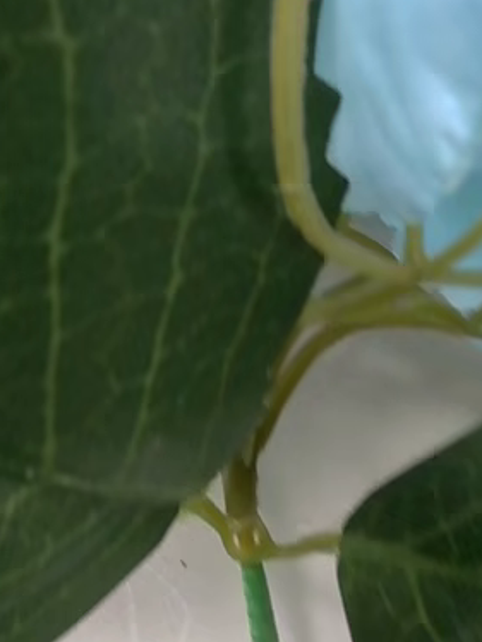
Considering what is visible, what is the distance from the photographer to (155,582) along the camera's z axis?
0.124 meters

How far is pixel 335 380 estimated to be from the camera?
111 mm

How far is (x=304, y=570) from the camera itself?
118 millimetres

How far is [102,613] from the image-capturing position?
4.99 inches

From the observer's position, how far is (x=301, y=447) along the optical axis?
4.49 inches

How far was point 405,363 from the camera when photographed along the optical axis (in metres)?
0.109

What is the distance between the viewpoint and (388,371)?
4.31 inches

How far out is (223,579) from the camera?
12.1 centimetres

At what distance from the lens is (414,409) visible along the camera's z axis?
0.359ft

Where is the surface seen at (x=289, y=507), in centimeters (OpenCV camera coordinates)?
(0.8, 3.2, 11.6)

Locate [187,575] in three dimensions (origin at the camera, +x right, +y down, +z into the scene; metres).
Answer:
(-0.009, 0.045, 0.122)

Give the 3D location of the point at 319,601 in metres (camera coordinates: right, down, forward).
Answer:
(0.014, 0.049, 0.118)
